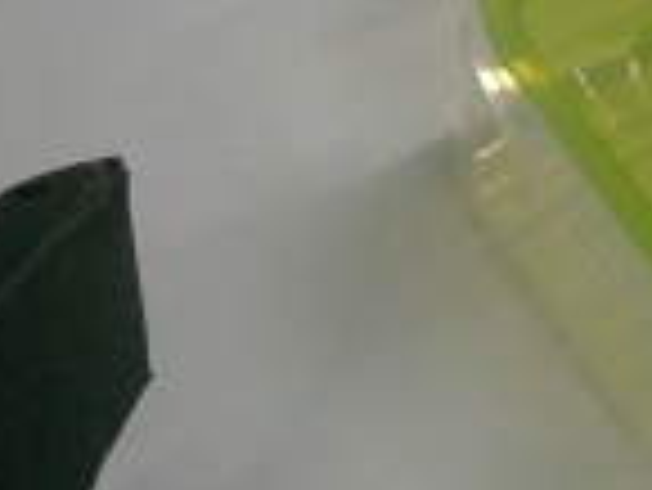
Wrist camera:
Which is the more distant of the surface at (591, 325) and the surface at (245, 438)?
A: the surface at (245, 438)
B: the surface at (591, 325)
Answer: B
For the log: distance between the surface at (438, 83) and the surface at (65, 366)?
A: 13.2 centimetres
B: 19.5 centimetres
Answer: A
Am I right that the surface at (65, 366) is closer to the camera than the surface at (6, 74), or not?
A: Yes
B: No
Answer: A
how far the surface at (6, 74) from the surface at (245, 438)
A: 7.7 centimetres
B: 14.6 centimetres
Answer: A
